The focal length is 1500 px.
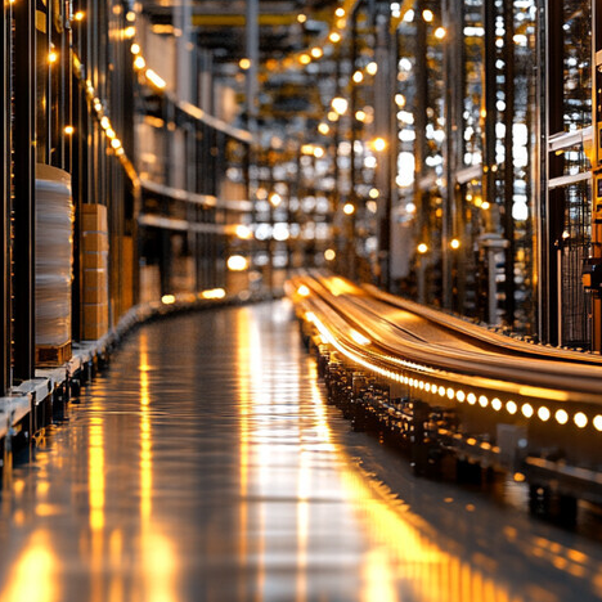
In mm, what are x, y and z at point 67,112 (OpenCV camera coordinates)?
(-2592, -2092, 16674)

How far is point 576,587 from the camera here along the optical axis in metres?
5.62

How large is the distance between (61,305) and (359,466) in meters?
5.22

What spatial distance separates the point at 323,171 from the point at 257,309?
11.1m

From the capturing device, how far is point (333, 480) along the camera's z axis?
344 inches

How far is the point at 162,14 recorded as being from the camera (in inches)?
1840

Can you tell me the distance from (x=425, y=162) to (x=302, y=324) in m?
4.55

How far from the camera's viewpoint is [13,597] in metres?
5.35

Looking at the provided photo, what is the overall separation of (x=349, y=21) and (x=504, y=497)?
121 ft

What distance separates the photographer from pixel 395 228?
118 feet

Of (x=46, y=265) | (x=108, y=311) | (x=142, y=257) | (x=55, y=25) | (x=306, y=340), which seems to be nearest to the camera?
(x=46, y=265)

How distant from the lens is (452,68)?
25.7 meters

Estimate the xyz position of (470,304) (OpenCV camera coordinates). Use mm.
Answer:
(2675, 52, 23891)

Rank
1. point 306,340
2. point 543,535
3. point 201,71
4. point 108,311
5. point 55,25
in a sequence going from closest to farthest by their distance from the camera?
point 543,535
point 55,25
point 108,311
point 306,340
point 201,71

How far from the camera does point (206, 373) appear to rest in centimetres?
1843

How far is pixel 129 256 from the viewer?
30.2 metres

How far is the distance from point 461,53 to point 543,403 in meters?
18.0

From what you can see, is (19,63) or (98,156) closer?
(19,63)

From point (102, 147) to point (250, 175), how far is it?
1428 inches

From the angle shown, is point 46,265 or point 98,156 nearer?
point 46,265

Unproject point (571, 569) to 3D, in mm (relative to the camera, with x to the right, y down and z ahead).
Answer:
(1079, 1069, 6011)

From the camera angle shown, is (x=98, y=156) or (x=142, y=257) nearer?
(x=98, y=156)

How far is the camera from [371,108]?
44530 millimetres
